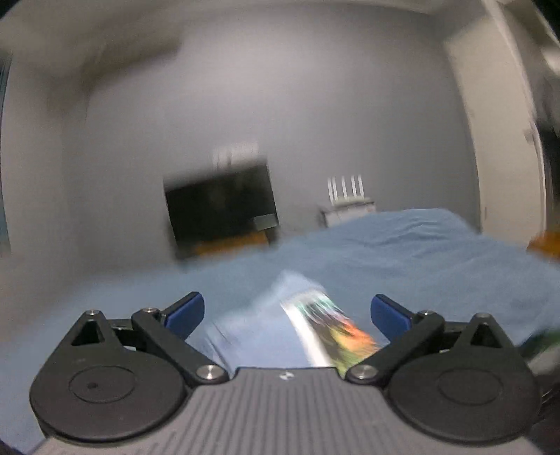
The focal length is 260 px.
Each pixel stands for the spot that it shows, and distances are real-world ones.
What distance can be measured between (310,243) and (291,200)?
1.016 meters

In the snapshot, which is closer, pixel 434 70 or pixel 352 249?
pixel 352 249

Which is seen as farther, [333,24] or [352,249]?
[333,24]

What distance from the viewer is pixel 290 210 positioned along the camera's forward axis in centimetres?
202.0

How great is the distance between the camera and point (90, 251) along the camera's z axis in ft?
6.021

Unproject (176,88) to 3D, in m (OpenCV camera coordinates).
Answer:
(-0.895, -1.214, 1.788)

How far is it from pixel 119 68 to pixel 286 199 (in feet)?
6.568

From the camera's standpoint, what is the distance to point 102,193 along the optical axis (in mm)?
1803

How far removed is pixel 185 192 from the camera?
1751mm

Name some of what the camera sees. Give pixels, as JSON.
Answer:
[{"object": "folded light-blue printed T-shirt", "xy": [280, 336]}]

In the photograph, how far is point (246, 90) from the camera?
6.100 ft

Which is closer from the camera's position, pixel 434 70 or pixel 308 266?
pixel 308 266

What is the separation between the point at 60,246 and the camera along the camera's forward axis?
5.197 feet

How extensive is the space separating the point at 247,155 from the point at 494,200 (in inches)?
94.75

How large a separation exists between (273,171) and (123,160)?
126.7 centimetres

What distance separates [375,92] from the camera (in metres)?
1.944

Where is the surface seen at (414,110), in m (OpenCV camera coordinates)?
(1.208, -1.145, 1.991)

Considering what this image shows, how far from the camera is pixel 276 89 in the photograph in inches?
74.10
